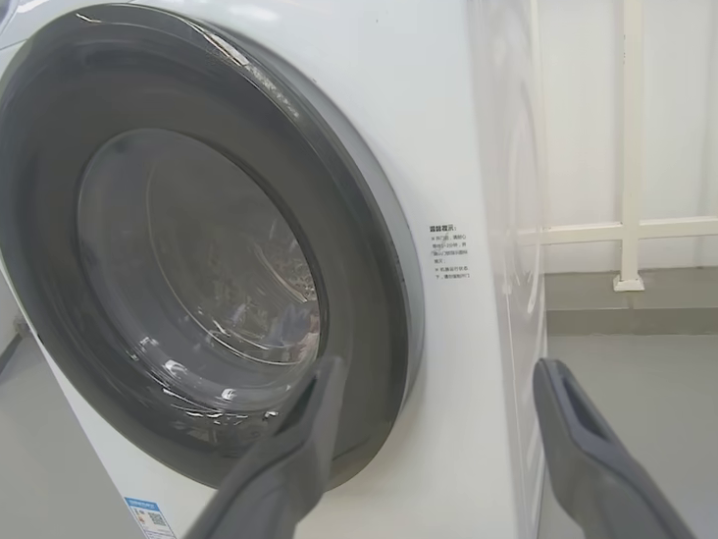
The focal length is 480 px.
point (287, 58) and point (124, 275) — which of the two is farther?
point (124, 275)

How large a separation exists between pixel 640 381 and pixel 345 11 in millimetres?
898

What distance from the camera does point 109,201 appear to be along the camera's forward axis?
1.759 feet

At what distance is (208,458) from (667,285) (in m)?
1.09

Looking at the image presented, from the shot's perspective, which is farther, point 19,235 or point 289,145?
point 19,235

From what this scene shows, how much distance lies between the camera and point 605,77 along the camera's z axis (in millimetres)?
1033

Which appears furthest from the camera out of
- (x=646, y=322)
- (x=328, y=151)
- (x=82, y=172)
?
(x=646, y=322)

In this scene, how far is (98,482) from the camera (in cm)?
98.5

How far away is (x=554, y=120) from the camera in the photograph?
3.634 ft

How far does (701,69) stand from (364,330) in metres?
1.03

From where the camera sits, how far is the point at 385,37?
1.144 ft

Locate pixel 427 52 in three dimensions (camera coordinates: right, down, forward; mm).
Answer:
(48, -152, 341)

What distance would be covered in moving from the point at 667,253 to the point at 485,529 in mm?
970

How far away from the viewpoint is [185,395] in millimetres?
545

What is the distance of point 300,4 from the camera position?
14.25 inches

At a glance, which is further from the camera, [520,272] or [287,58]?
[520,272]

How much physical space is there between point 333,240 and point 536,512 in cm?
47.6

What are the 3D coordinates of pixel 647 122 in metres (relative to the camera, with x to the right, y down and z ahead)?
(0.649, -0.335, 1.023)

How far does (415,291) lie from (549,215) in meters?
0.91

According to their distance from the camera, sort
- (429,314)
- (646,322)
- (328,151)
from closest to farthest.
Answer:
(328,151) < (429,314) < (646,322)

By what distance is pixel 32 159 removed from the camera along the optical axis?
48.7 centimetres

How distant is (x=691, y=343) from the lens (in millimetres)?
979

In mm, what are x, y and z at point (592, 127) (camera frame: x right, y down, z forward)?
(544, -334, 1078)
